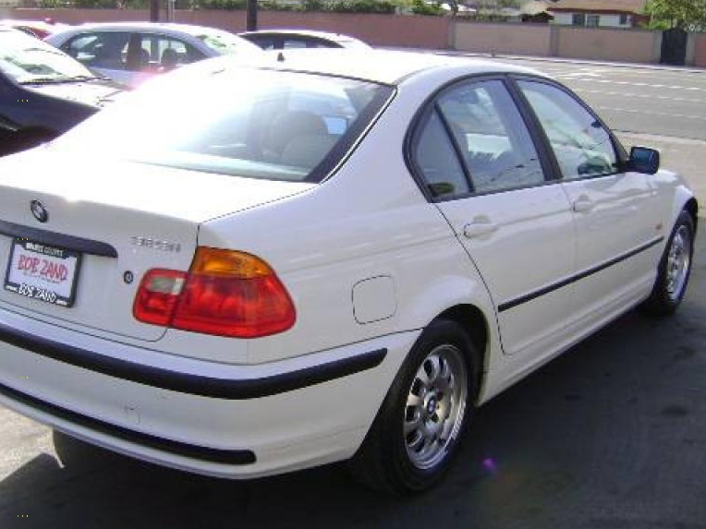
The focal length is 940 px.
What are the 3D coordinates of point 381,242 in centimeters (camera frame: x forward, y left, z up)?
(308, -9, 7)

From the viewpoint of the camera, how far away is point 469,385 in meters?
3.63

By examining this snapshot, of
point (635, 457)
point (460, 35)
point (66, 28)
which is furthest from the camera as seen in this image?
point (460, 35)

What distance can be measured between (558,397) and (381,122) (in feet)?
5.99

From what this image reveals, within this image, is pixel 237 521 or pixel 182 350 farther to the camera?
pixel 237 521

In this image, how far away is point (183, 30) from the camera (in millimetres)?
10859

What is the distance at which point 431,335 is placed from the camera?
3274 millimetres

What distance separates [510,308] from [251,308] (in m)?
1.38

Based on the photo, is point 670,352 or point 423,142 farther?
point 670,352

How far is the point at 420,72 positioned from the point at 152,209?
4.56ft

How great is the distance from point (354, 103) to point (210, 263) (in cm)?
106

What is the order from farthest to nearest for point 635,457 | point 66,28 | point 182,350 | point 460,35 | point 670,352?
point 460,35
point 66,28
point 670,352
point 635,457
point 182,350

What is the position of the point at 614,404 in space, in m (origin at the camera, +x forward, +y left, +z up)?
(4.43, -1.22, -0.66)

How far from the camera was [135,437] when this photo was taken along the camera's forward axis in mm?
2858

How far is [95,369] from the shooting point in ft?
9.33

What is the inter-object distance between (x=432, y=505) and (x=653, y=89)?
84.0 feet

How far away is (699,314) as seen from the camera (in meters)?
5.90

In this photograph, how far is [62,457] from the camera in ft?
11.9

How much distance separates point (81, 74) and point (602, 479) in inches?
263

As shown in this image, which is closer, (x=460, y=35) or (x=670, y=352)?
(x=670, y=352)

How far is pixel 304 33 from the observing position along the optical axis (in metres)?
13.6

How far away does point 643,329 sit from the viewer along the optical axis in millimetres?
5603

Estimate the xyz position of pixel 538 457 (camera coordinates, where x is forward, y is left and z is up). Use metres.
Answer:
(3.85, -0.75, -0.79)
